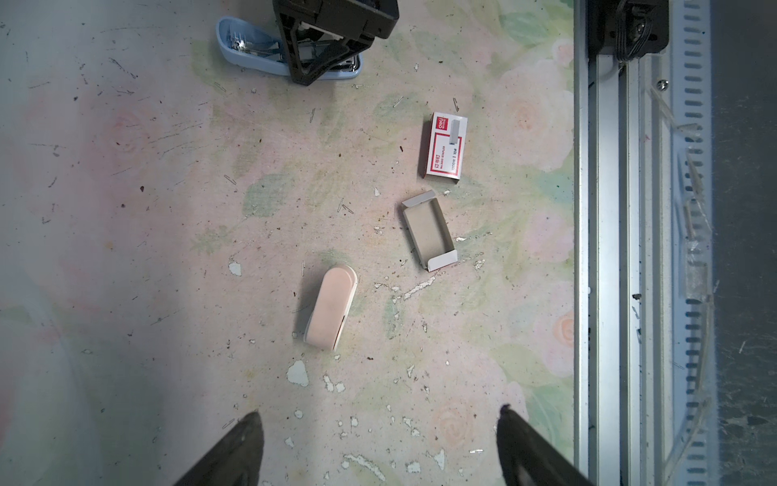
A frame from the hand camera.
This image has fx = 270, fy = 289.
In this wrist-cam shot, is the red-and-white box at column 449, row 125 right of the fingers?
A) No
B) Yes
B)
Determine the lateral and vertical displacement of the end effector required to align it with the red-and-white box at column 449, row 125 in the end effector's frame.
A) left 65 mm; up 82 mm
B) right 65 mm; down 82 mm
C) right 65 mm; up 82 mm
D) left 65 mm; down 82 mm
C)
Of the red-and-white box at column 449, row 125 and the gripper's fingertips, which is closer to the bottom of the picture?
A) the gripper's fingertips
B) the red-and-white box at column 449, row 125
A)
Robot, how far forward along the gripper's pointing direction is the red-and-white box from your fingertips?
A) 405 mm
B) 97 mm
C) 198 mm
C)
